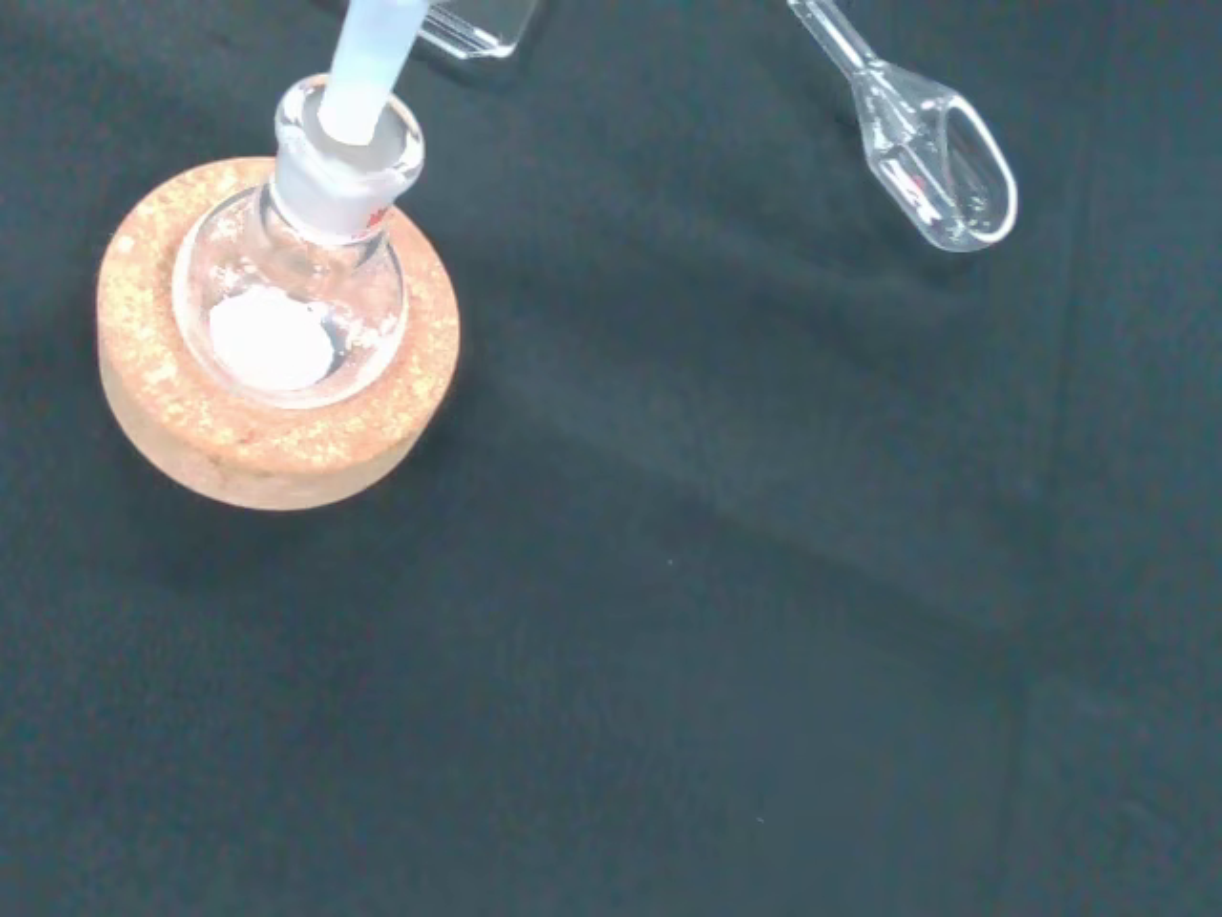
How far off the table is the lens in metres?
0.273 metres
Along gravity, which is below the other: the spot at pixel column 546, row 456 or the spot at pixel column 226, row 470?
the spot at pixel column 546, row 456
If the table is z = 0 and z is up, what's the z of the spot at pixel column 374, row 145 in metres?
0.094 metres
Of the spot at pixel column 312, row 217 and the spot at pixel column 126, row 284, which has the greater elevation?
the spot at pixel column 312, row 217
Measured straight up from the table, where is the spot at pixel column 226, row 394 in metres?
0.030 metres
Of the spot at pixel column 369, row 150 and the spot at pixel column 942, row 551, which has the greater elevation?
the spot at pixel column 369, row 150
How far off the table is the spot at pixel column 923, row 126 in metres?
0.016 metres
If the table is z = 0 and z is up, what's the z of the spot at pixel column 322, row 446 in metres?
0.028 metres
